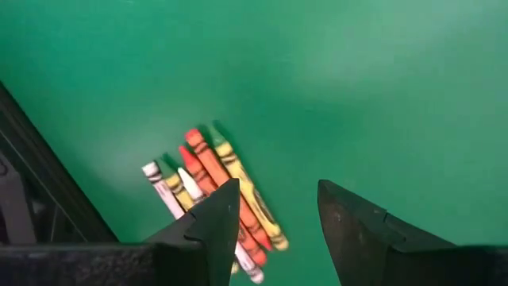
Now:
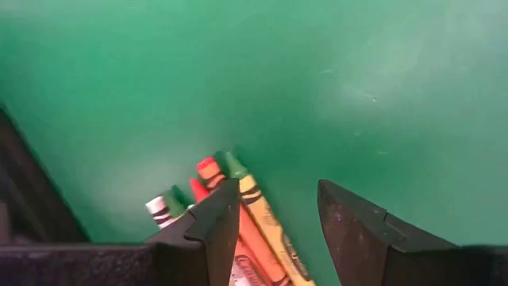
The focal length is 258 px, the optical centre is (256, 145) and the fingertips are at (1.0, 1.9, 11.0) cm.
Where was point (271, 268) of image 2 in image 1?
[244, 215]
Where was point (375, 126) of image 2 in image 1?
[330, 98]
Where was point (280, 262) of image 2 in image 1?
[252, 210]
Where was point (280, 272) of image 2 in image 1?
[252, 219]
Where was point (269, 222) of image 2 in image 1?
[243, 180]
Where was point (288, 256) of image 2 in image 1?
[258, 204]
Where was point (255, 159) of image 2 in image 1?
[232, 128]
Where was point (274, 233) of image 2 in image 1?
[247, 188]
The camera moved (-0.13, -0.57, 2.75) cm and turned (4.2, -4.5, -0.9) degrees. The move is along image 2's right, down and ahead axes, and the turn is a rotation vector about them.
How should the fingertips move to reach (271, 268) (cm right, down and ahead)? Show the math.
Same point in image 1: (244, 215)
Lens distortion: small
With the camera's turn undone = (244, 215) rotated by (-4.2, 4.5, 0.9) degrees = (263, 236)
Disparity in y = 236 - 268 = -32 px
Pixels from centre = 236 - 145 = 91 px
Depth = (focal length * move down - pixels from centre * move ahead) / disparity = (258 * (-0.57) - 91 * 2.75) / (-32) = (-147.06 - 250.25) / (-32) = -397.31 / (-32) = 12.4 cm
Right of the camera = (x - centre x) * depth / focal length = (271 - 256) * 12.4 / 258 = 0.7 cm
Down from the camera = (y - centre y) * depth / focal length = (268 - 145) * 12.4 / 258 = 5.9 cm
Offset = (right, down, depth) - fingertips = (0.7, 5.9, 12.4) - (1.0, 1.9, 11.0) = (-0.3, 4.0, 1.4) cm
Between the fingers? no
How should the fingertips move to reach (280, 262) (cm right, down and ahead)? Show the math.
Same point in image 1: (252, 210)
Lens distortion: small
With the camera's turn undone = (252, 210) rotated by (-4.2, 4.5, 0.9) degrees = (271, 231)
Disparity in y = 231 - 262 = -31 px
Pixels from centre = 231 - 145 = 86 px
Depth = (focal length * move down - pixels from centre * move ahead) / disparity = (258 * (-0.57) - 86 * 2.75) / (-31) = (-147.06 - 236.5) / (-31) = -383.56 / (-31) = 12.4 cm
Right of the camera = (x - centre x) * depth / focal length = (280 - 256) * 12.4 / 258 = 1.2 cm
Down from the camera = (y - centre y) * depth / focal length = (262 - 145) * 12.4 / 258 = 5.6 cm
Offset = (right, down, depth) - fingertips = (1.2, 5.6, 12.4) - (1.0, 1.9, 11.0) = (0.2, 3.7, 1.4) cm
Between the fingers? no
